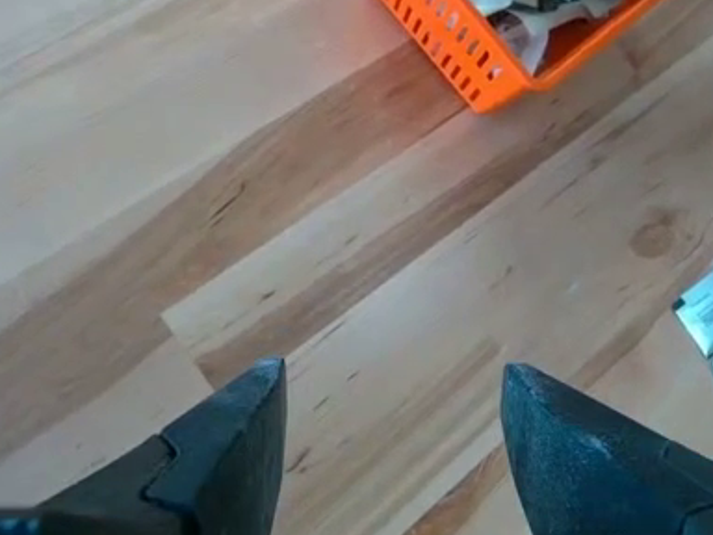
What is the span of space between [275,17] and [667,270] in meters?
0.23

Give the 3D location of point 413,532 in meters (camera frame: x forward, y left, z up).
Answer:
(0.249, -0.024, -0.111)

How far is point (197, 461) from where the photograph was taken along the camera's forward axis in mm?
67

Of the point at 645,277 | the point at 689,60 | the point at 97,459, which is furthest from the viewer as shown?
the point at 689,60

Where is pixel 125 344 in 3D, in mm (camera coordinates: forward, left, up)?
(237, 92, -31)

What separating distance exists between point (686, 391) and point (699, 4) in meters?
0.23

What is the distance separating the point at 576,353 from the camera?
11.31 inches

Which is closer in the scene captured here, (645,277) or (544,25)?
(544,25)

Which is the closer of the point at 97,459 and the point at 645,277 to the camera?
the point at 97,459

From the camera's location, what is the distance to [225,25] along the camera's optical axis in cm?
27.9

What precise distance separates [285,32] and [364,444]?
0.19m

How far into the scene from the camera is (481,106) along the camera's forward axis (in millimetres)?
287

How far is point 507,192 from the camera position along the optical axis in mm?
297

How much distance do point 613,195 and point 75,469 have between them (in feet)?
0.92

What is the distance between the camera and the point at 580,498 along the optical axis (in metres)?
0.08

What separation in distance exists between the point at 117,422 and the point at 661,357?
255 mm

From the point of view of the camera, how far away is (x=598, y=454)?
73 millimetres

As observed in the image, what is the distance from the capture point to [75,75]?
25.6 centimetres

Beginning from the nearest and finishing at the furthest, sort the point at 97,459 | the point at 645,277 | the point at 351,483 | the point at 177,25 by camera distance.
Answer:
the point at 97,459
the point at 351,483
the point at 177,25
the point at 645,277

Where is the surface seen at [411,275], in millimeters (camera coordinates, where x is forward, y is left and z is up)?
(275, -25, -4)

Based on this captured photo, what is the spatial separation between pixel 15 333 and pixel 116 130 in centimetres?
9.2

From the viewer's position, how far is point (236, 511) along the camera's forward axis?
0.07m
